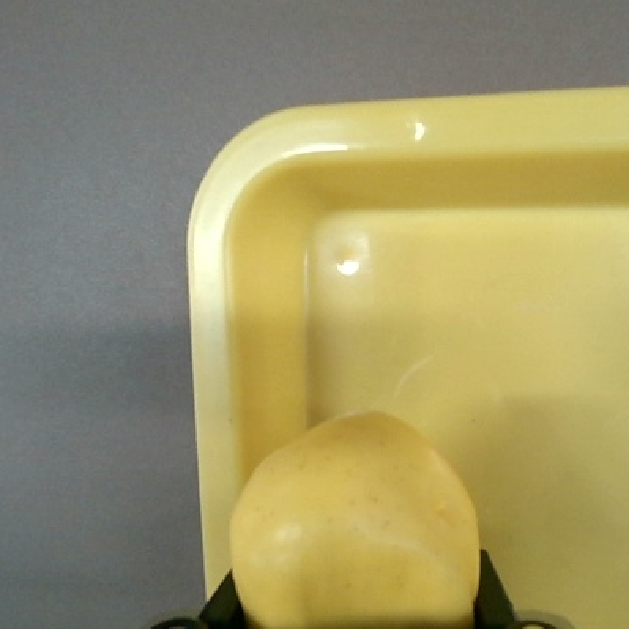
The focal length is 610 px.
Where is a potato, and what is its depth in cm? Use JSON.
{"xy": [353, 582], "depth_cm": 12.4}
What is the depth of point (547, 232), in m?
0.184
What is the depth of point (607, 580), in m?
0.195
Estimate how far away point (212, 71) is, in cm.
20.2
